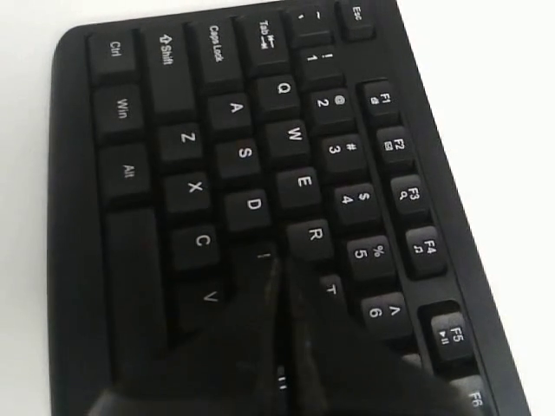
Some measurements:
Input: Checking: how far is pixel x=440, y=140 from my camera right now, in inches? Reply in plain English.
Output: Relative to the camera, pixel x=440, y=140 sits at a depth of 6.3 in.
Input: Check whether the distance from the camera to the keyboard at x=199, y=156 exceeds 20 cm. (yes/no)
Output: No.
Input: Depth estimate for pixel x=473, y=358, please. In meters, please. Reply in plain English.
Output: From where the picture was taken, pixel x=473, y=358 is about 0.136 m away.
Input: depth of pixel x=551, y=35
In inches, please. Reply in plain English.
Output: In camera coordinates, pixel x=551, y=35 has a depth of 7.7 in.
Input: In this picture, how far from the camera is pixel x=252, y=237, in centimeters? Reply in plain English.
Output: Pixel x=252, y=237 lies at roughly 14.2 cm from the camera.
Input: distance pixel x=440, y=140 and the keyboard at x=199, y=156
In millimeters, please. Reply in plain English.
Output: The distance separating pixel x=440, y=140 and the keyboard at x=199, y=156 is roughly 88 mm.
